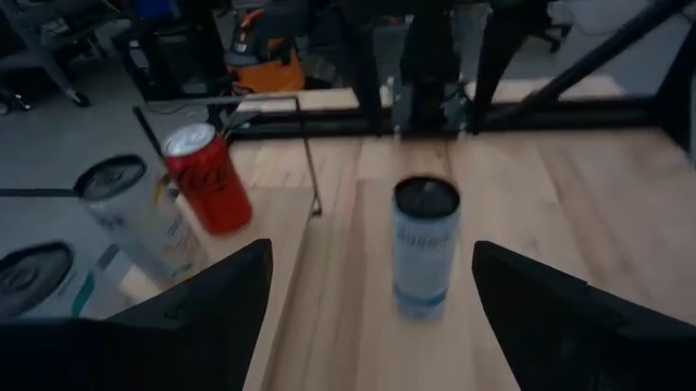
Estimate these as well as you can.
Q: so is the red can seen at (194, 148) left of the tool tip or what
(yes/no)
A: Yes.
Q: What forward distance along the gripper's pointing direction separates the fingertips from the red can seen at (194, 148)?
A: 25.0 centimetres forward.
